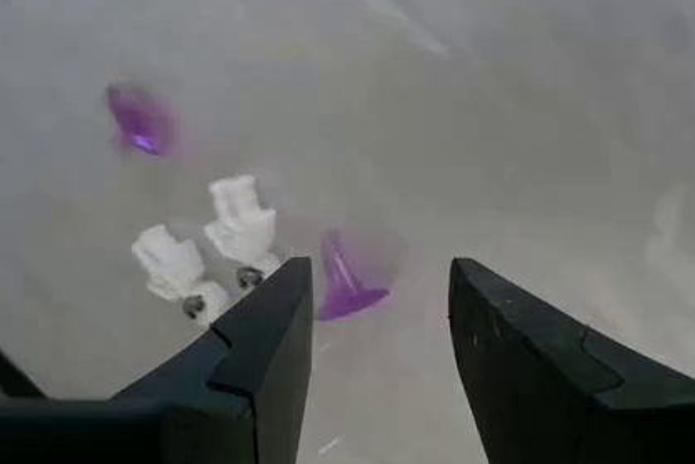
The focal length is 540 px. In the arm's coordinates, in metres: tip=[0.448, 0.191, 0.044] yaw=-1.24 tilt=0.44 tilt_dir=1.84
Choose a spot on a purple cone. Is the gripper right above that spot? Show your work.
Purple cone: at (350, 297)
Going straight down, the gripper lands at: (440, 229)
Error right in the image ≈ -0.024 m
Error up in the image ≈ -0.024 m
Image right, in the arm's axes = (cos(yaw), sin(yaw)) = (cos(-1.24), sin(-1.24)) = (0.325, -0.946)
Image up, in the arm's axes = (-sin(yaw), cos(yaw)) = (0.946, 0.325)
Move = error right × image right + error up × image up = -0.024 × (0.325, -0.946) + (-0.024) × (0.946, 0.325) = (-0.031, 0.015) m
New position = tip + move = (0.448, 0.191) + (-0.031, 0.015) = (0.417, 0.206) m
Length of the move = √((-0.031)² + 0.015²) = 0.034 m
Lined up (within 0.02 m)? 0.034 ≥ 0.02, so no
